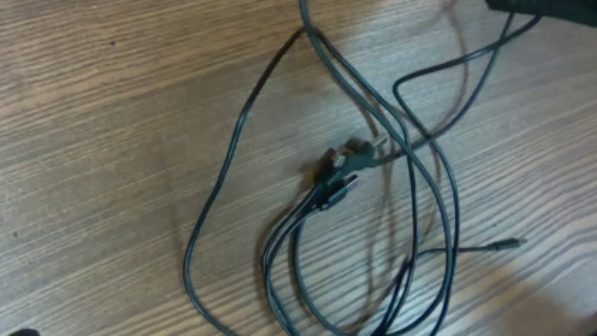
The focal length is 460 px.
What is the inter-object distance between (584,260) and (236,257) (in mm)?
360

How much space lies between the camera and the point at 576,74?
0.43 metres

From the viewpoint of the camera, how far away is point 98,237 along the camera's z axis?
0.809ft

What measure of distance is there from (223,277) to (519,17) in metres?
0.32

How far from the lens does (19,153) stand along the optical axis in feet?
0.74

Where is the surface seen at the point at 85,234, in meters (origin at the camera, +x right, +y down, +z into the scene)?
(-0.118, 0.037, 0.244)

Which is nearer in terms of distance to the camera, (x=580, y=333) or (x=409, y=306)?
(x=409, y=306)

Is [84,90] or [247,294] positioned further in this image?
[247,294]

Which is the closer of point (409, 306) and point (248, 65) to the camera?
point (248, 65)

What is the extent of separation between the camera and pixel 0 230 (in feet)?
0.73

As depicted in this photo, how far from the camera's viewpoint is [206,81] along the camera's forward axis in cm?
27.3

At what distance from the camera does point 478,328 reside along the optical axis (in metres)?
0.40

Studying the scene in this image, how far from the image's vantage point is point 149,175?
25.9cm

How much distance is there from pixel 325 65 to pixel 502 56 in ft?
0.55

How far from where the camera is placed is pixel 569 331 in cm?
45.7

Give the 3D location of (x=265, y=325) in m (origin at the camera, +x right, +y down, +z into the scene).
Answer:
(-0.022, 0.105, 0.299)

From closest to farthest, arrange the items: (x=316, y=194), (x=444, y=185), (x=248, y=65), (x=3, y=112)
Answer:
(x=3, y=112) < (x=248, y=65) < (x=316, y=194) < (x=444, y=185)

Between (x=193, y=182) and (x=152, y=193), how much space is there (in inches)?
1.00

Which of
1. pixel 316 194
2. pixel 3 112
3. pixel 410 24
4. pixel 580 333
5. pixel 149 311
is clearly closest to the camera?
pixel 3 112

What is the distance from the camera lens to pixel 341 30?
0.32m

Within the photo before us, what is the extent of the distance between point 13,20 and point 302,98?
0.17 m

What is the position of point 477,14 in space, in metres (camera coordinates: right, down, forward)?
(0.137, -0.117, 0.374)

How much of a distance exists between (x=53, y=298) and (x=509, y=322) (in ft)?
1.22
